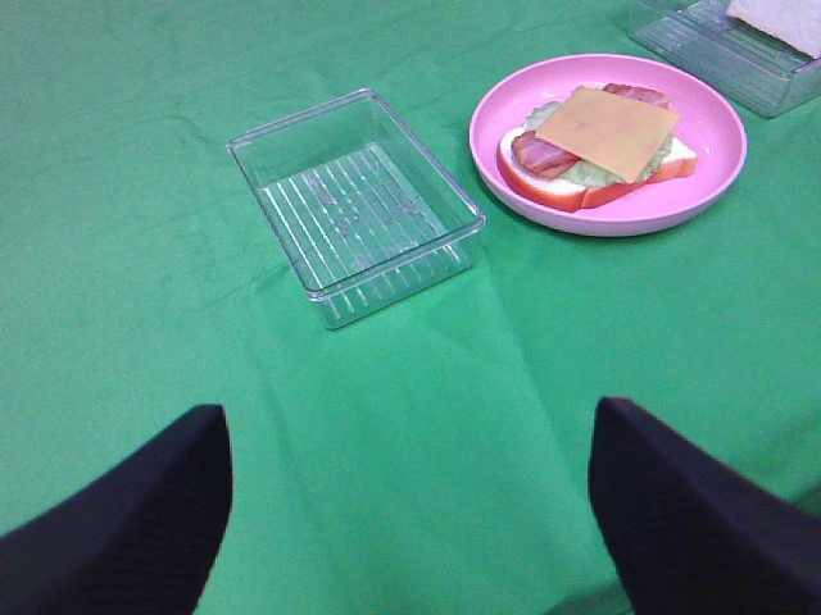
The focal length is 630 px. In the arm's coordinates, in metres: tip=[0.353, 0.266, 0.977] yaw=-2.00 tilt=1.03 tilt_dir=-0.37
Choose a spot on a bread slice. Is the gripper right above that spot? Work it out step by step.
Bread slice: pixel (584, 194)
Spot straight below the gripper: below the image
Gap right in the image ≈ 0.116 m
Gap up in the image ≈ 0.295 m
Image right, in the arm's axes = (cos(yaw), sin(yaw)) = (cos(-2.00), sin(-2.00)) = (-0.416, -0.909)
Image up, in the arm's axes = (-sin(yaw), cos(yaw)) = (0.909, -0.416)
Move = gap right * image right + gap up * image up = 0.116 * (-0.416, -0.909) + 0.295 * (0.909, -0.416) = (0.220, -0.228) m
Goal = tip + move = (0.353, 0.266) + (0.220, -0.228) = (0.573, 0.038) m
Length of the move = sqrt(0.220^2 + (-0.228)^2) = 0.317 m
Lined up (within 0.02 m)? 0.317 >= 0.02, so no
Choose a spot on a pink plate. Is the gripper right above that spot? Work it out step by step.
Pink plate: pixel (719, 180)
Spot straight below the gripper: below the image
Gap right in the image ≈ 0.216 m
Gap up in the image ≈ 0.304 m
Image right, in the arm's axes = (cos(yaw), sin(yaw)) = (cos(-2.00), sin(-2.00)) = (-0.416, -0.909)
Image up, in the arm's axes = (-sin(yaw), cos(yaw)) = (0.909, -0.416)
Move = gap right * image right + gap up * image up = 0.216 * (-0.416, -0.909) + 0.304 * (0.909, -0.416) = (0.186, -0.323) m
Goal = tip + move = (0.353, 0.266) + (0.186, -0.323) = (0.539, -0.057) m
Length of the move = sqrt(0.186^2 + (-0.323)^2) = 0.373 m
Lined up (within 0.02 m)? 0.373 >= 0.02, so no
